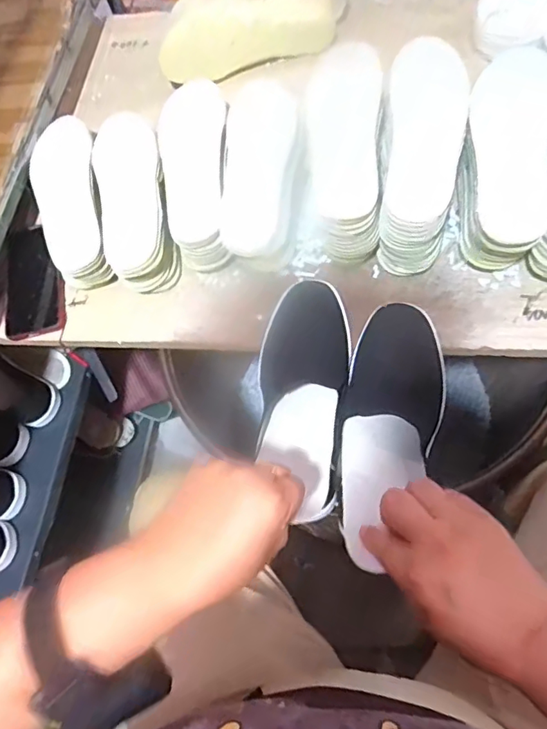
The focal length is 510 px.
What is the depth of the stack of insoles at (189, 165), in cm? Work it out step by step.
Endpoints: (193, 80), (199, 272)
Physical span ≈ 24.7 cm
Span in pixels = √((199 - 193)² + (272 - 80)²) = 192 px
Depth = focal length × physical span / span in pixels = 510 × 24.7 / 192 = 65.6 cm
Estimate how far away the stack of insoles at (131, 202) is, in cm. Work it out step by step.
Endpoints: (114, 114), (150, 293)
Physical span ≈ 23.0 cm
Span in pixels = √((150 - 114)² + (293 - 114)²) = 183 px
Depth = focal length × physical span / span in pixels = 510 × 23.0 / 183 = 64.1 cm
